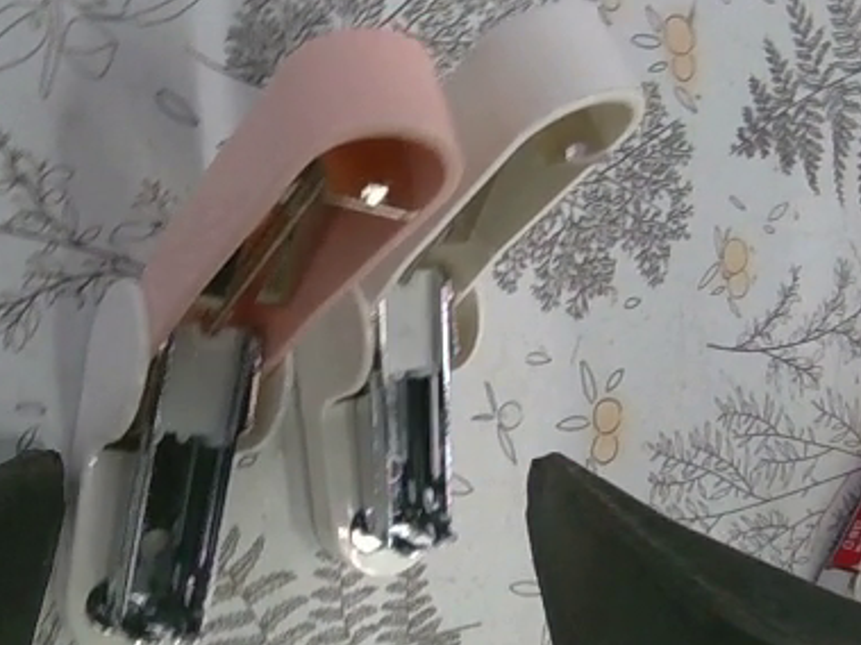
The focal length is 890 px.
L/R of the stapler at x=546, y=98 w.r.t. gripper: Right.
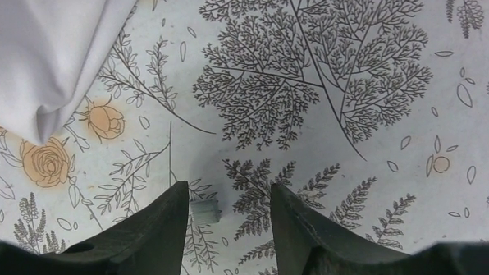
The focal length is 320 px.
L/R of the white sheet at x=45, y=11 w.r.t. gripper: Left.
